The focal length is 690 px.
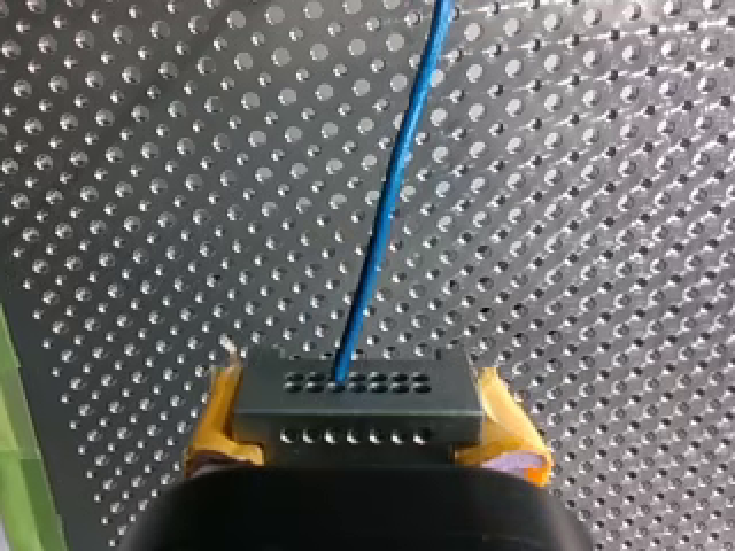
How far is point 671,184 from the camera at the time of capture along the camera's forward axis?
1.290 ft

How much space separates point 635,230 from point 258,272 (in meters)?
0.22

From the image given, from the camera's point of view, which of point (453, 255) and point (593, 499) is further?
point (593, 499)

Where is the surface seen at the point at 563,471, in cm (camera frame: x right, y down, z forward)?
(13.2, 13.2, 46.6)

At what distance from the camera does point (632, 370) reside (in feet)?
1.43

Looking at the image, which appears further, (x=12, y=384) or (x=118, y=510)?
(x=118, y=510)

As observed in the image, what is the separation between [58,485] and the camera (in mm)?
465

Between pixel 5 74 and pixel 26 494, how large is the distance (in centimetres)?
28.0

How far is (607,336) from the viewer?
0.43 meters

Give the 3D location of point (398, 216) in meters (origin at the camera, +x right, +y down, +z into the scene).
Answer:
(0.018, -0.034, 0.397)

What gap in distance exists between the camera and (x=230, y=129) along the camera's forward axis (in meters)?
0.38

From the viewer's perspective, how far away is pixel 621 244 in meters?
0.41

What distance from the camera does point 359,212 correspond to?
399 millimetres

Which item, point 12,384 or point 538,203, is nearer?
point 538,203

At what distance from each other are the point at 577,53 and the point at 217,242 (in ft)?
0.72

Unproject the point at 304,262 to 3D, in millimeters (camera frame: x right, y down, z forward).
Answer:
(-37, -7, 407)

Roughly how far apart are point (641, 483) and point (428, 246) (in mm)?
226

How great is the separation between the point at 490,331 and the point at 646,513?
182 millimetres

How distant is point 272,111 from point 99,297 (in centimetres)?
15.5

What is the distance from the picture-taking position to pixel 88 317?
41.8cm

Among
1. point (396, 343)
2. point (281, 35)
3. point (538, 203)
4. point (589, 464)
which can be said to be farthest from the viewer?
point (589, 464)

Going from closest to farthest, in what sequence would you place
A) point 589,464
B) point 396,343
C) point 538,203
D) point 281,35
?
point 281,35, point 538,203, point 396,343, point 589,464

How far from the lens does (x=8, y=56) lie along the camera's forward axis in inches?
14.25
